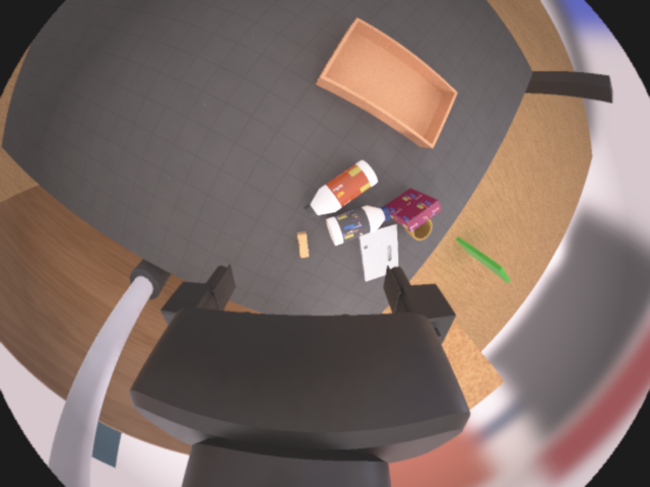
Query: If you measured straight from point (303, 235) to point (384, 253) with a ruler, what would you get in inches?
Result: 7.8
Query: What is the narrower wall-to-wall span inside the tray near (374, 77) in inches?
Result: 5.5
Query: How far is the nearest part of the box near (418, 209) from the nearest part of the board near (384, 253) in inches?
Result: 0.9
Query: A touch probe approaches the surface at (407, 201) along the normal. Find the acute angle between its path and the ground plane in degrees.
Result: 0
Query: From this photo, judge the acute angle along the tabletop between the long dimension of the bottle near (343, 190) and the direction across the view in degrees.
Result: 34
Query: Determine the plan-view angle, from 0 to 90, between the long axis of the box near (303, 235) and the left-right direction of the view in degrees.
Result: 86
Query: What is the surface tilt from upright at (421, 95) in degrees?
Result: 90
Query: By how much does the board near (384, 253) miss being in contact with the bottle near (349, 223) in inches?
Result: 0.5
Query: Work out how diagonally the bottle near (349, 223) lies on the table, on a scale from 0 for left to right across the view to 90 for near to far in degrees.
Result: 16
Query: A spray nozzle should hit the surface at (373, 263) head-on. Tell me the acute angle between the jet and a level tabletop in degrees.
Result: 90
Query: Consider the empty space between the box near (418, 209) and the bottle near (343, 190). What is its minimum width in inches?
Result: 2.7
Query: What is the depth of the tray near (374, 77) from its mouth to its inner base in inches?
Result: 1.6
